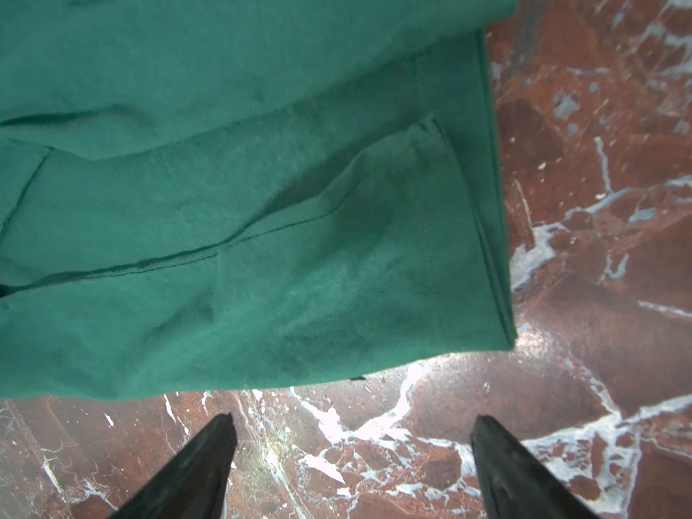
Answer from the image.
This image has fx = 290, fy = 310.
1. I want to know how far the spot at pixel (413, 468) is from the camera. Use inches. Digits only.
6.5
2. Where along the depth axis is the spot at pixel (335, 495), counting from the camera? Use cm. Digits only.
18.9
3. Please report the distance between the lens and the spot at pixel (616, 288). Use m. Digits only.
0.116
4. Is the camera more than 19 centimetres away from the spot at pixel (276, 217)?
No.
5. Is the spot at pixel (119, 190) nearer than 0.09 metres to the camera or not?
No.
